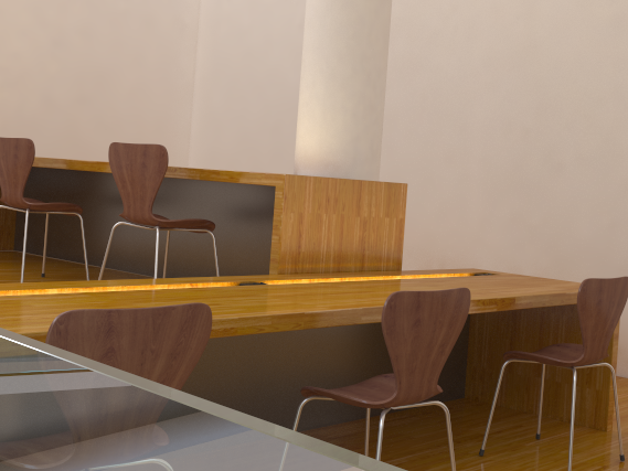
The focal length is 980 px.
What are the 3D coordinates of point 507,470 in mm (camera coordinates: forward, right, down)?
(3473, 679, 823)

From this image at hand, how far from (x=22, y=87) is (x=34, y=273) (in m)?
2.14

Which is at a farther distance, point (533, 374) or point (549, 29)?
point (549, 29)

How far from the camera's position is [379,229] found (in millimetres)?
4147

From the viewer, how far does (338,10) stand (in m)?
4.62

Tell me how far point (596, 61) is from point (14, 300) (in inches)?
158

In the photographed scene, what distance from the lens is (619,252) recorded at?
5462 mm

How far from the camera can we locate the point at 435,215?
634 centimetres

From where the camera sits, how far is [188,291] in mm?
2984

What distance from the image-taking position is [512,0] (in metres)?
5.94

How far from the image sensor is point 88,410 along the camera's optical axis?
37.7 inches

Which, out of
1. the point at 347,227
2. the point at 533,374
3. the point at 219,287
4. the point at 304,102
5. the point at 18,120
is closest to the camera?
the point at 219,287

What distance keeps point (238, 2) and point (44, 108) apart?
5.68 feet

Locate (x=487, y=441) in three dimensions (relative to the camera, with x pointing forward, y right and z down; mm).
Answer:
(3850, 676, 802)

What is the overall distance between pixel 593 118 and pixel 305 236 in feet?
8.19

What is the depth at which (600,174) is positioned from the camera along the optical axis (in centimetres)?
554

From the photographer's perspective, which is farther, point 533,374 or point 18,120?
point 18,120

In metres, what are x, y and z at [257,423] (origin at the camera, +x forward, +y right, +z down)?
(0.79, -0.04, 0.15)

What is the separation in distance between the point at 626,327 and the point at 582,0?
6.25 ft

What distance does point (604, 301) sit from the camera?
347 cm

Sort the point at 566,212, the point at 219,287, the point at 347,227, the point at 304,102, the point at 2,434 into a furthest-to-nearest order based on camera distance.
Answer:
the point at 566,212, the point at 304,102, the point at 347,227, the point at 219,287, the point at 2,434

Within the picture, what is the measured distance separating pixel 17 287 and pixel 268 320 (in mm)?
750

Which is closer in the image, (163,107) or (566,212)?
(566,212)
